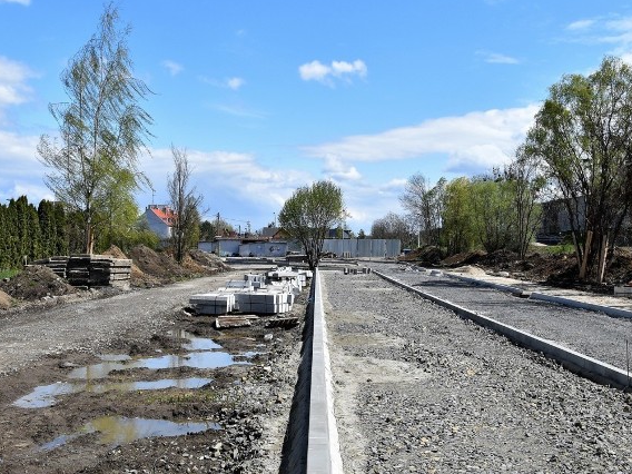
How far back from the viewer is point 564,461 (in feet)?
15.7

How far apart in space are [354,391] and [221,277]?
29.5 m

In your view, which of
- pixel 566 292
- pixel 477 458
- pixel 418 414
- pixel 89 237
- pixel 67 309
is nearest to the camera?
pixel 477 458

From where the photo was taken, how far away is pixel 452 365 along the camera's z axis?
8.71 m

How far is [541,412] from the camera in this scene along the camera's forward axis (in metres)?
6.21

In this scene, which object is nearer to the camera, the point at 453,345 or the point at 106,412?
the point at 106,412

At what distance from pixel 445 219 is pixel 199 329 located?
4111 cm

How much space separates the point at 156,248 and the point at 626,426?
45.7 m

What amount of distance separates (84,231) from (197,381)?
21505 millimetres

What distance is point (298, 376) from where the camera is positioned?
8.47 metres

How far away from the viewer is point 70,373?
8.89m

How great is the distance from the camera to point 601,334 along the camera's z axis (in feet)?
38.4

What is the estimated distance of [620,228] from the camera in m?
27.8

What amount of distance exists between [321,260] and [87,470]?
181ft

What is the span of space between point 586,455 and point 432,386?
8.46 feet

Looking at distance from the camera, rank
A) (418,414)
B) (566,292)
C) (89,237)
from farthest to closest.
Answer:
(89,237) → (566,292) → (418,414)

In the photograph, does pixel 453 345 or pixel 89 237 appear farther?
pixel 89 237

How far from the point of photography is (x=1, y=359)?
9547 millimetres

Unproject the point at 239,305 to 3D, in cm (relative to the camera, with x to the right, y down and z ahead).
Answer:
(-192, 173, 1621)

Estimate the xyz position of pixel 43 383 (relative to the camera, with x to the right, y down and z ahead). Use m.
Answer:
(-3.46, 1.86, 8.19)

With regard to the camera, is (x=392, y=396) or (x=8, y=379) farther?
(x=8, y=379)

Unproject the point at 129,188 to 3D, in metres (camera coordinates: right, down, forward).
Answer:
(-8.11, -2.10, 28.27)

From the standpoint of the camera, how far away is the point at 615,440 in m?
5.33
